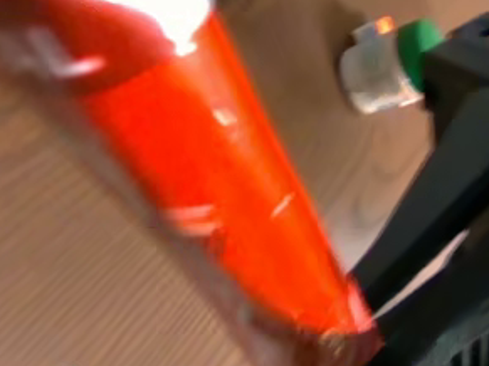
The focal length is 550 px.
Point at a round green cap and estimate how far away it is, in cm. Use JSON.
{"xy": [410, 31], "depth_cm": 50.0}
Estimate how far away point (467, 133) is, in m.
0.124
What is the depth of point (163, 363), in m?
0.288
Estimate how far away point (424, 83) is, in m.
0.146
